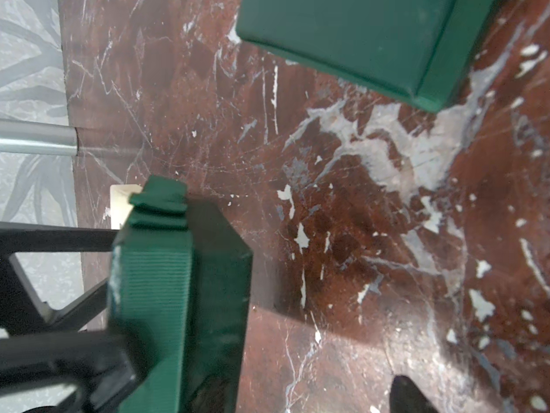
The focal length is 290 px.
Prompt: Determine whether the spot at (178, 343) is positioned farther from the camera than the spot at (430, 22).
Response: Yes.

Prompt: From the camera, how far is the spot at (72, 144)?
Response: 54.4 centimeters.

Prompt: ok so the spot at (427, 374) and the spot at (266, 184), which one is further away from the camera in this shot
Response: The spot at (266, 184).

